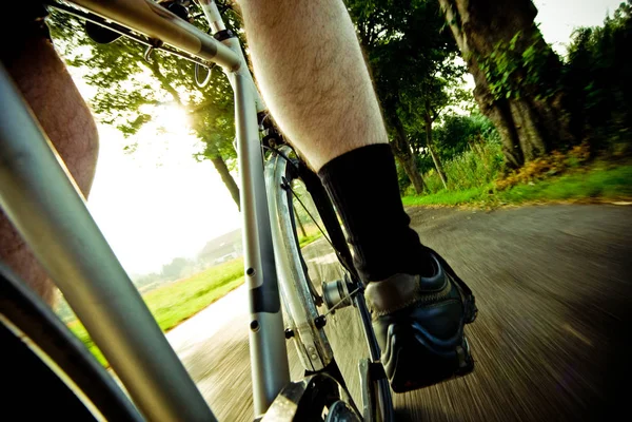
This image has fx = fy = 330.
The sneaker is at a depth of 38.4 centimetres.
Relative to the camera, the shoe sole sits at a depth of 38.0 centimetres.
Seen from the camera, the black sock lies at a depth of 37.3 centimetres.
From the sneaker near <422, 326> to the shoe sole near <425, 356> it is 3.3 centimetres.
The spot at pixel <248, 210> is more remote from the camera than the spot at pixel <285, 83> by 6.4 centimetres.
